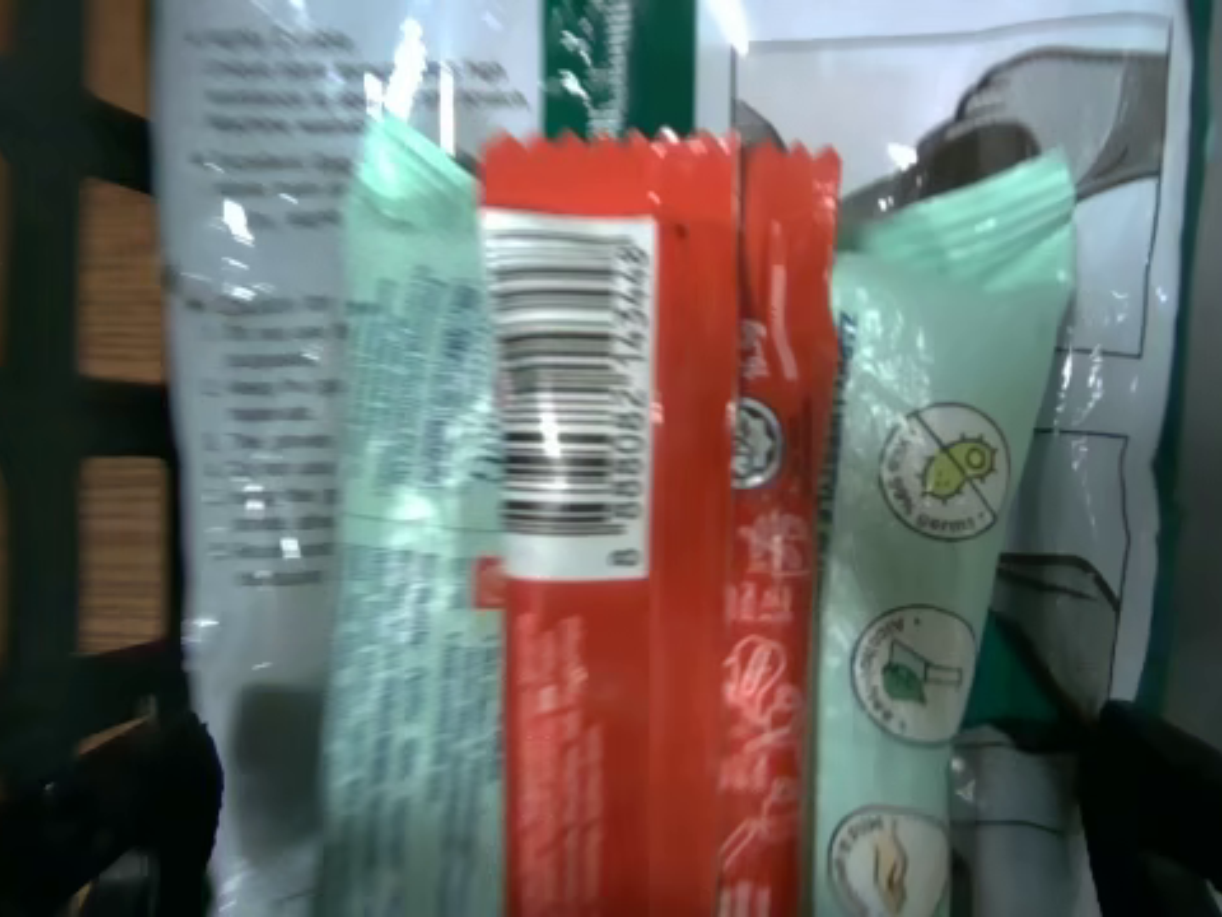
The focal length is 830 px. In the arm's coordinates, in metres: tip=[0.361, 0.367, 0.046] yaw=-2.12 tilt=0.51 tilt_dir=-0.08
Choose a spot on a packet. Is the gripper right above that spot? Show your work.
Packet: pixel (950, 289)
Spot straight below the gripper: (641, 752)
Offset right in the picture ≈ 0.031 m
Offset up in the picture ≈ 0.051 m
Picture right, in the arm's axes = (cos(yaw), sin(yaw)) = (cos(-2.12), sin(-2.12)) = (-0.522, -0.853)
Picture up, in the arm's axes = (-sin(yaw), cos(yaw)) = (0.853, -0.522)
Move = offset right · picture right + offset up · picture up = 0.031 · (-0.522, -0.853) + 0.051 · (0.853, -0.522) = (0.027, -0.053) m
Goal = tip + move = (0.361, 0.367) + (0.027, -0.053) = (0.388, 0.314) m
Distance to move = √(0.027² + (-0.053)²) = 0.059 m
Lined up (within 0.02 m)? 0.059 ≥ 0.02, so no
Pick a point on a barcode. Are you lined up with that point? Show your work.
Barcode: pixel (566, 263)
Spot straight below the gripper: (641, 752)
Offset right in the picture ≈ -0.002 m
Offset up in the picture ≈ 0.051 m
Picture right, in the arm's axes = (cos(yaw), sin(yaw)) = (cos(-2.12), sin(-2.12)) = (-0.522, -0.853)
Picture up, in the arm's axes = (-sin(yaw), cos(yaw)) = (0.853, -0.522)
Move = offset right · picture right + offset up · picture up = -0.002 · (-0.522, -0.853) + 0.051 · (0.853, -0.522) = (0.045, -0.025) m
Goal = tip + move = (0.361, 0.367) + (0.045, -0.025) = (0.406, 0.342) m
Distance to move = √(0.045² + (-0.025)²) = 0.051 m
Lined up (within 0.02 m)? 0.051 ≥ 0.02, so no
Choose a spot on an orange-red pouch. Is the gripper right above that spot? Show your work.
Orange-red pouch: pixel (607, 217)
Spot straight below the gripper: (641, 752)
Offset right in the picture ≈ 0.002 m
Offset up in the picture ≈ 0.055 m
Picture right, in the arm's axes = (cos(yaw), sin(yaw)) = (cos(-2.12), sin(-2.12)) = (-0.522, -0.853)
Picture up, in the arm's axes = (-sin(yaw), cos(yaw)) = (0.853, -0.522)
Move = offset right · picture right + offset up · picture up = 0.002 · (-0.522, -0.853) + 0.055 · (0.853, -0.522) = (0.046, -0.030) m
Goal = tip + move = (0.361, 0.367) + (0.046, -0.030) = (0.407, 0.337) m
Distance to move = √(0.046² + (-0.030)²) = 0.055 m
Lined up (within 0.02 m)? 0.055 ≥ 0.02, so no
